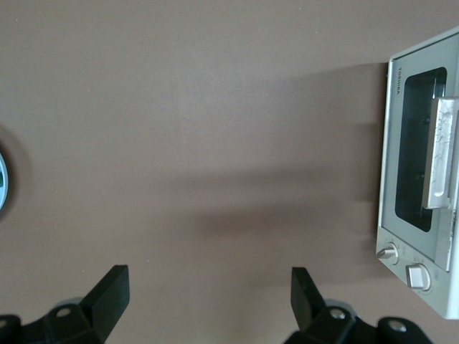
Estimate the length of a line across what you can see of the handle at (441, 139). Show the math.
Actual size ≈ 13.2 cm
Endpoints: (435, 208), (446, 97)
Size in the image = sqrt((446 - 435)^2 + (208 - 97)^2) = 112 px
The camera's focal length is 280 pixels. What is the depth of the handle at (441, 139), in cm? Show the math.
Distance = focal length * actual size / size in the image = 280 * 13.2 / 112 = 33.0 cm
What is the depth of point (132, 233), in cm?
53.7
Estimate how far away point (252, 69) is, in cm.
49.1
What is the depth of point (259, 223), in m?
0.54
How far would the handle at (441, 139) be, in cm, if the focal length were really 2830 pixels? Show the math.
Distance = focal length * actual size / size in the image = 2830 * 13.2 / 112 = 333.5 cm
